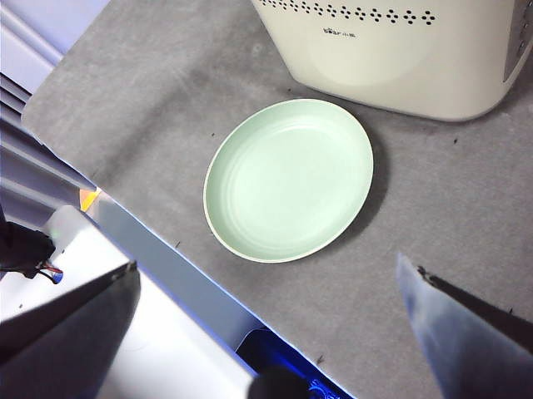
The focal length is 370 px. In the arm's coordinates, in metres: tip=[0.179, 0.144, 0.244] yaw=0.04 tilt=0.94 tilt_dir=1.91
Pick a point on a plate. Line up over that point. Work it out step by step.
Plate: pixel (287, 178)
Going straight down, the gripper lands at: (370, 354)
Gap right in the picture ≈ -0.070 m
Gap up in the picture ≈ 0.188 m
Picture right, in the arm's axes = (cos(yaw), sin(yaw)) = (cos(0.04), sin(0.04)) = (0.999, 0.040)
Picture up, in the arm's axes = (-sin(yaw), cos(yaw)) = (-0.040, 0.999)
Move = gap right × picture right + gap up × picture up = -0.070 × (0.999, 0.040) + 0.188 × (-0.040, 0.999) = (-0.077, 0.185) m
Goal = tip + move = (0.179, 0.144) + (-0.077, 0.185) = (0.102, 0.329) m
Length of the move = √((-0.077)² + 0.185²) = 0.200 m
Lined up before moving (within 0.02 m)? 0.200 ≥ 0.02, so no
